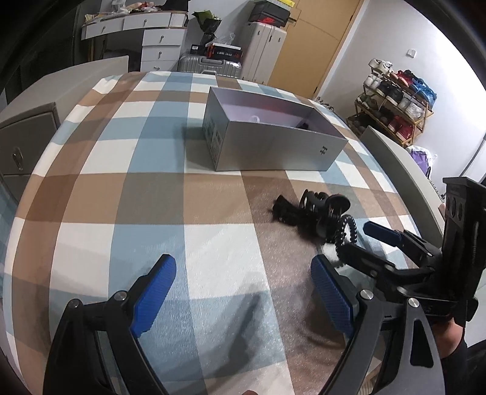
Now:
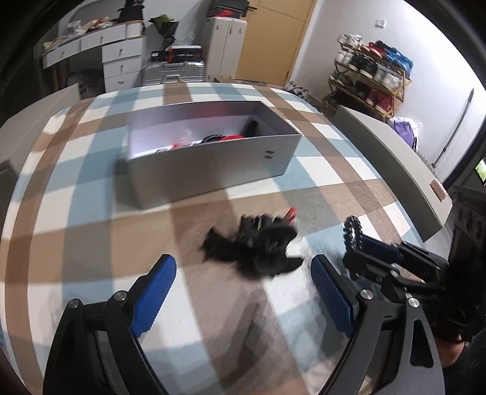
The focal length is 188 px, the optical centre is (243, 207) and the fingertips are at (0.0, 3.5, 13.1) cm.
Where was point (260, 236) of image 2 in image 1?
[325, 204]
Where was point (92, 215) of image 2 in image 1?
[159, 167]
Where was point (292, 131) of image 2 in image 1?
[341, 136]
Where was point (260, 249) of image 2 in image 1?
[322, 214]
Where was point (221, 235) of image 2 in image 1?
[289, 201]
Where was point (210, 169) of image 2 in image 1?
[277, 150]
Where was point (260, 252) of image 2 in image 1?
[321, 218]
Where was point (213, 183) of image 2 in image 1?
[277, 163]
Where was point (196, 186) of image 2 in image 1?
[264, 161]
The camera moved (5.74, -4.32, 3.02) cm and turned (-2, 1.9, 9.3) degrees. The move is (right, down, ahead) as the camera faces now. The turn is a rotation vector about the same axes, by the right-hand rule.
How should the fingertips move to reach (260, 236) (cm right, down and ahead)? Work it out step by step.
In image 1: (325, 204)
Lens distortion: too large to triangulate
Estimated depth ~ 13.7 cm
Right of the camera = (x - centre x) * depth / focal length = (260 - 243) * 13.7 / 188 = 1.2 cm
Down from the camera = (y - centre y) * depth / focal length = (236 - 207) * 13.7 / 188 = 2.1 cm
Offset = (right, down, depth) - fingertips = (1.2, 2.1, 13.7) - (0.0, 3.5, 13.1) = (1.2, -1.4, 0.6) cm
Would closing now pinch that exact spot? maybe
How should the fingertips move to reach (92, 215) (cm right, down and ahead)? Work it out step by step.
In image 1: (159, 167)
Lens distortion: too large to triangulate
Estimated depth ~ 15.0 cm
Right of the camera ~ -16.0 cm
Down from the camera ~ 0.9 cm
Offset = (right, down, depth) - fingertips = (-16.0, 0.9, 15.0) - (0.0, 3.5, 13.1) = (-16.0, -2.6, 1.9) cm
Would closing now pinch that exact spot? no
